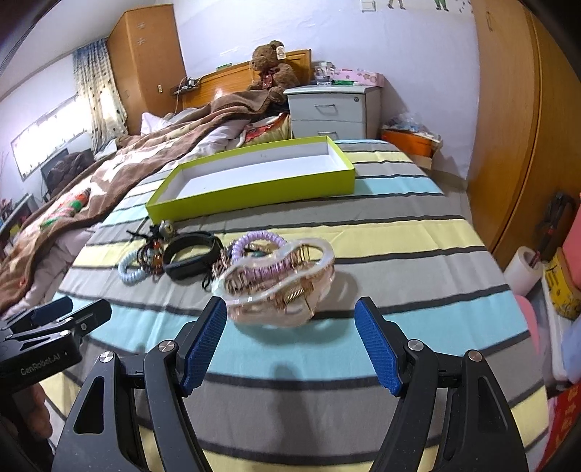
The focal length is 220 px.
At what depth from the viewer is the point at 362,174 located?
0.990 ft

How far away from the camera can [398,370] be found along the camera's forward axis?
0.063 m

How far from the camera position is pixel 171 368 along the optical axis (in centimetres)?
6.4

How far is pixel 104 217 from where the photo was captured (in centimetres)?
48.6

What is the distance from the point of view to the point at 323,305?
160mm

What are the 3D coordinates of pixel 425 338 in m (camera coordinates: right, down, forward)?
(0.095, 0.066, 0.125)

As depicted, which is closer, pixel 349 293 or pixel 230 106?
pixel 349 293

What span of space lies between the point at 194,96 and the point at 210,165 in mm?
1991

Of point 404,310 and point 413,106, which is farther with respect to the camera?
point 413,106

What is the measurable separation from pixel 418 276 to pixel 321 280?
8.7 centimetres

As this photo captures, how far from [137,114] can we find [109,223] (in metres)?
2.271

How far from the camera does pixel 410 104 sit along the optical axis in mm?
996

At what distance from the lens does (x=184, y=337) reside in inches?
3.11

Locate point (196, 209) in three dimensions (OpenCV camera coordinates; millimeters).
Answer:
(-116, -44, 263)

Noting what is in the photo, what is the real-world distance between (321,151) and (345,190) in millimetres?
141

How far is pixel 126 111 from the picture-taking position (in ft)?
5.644
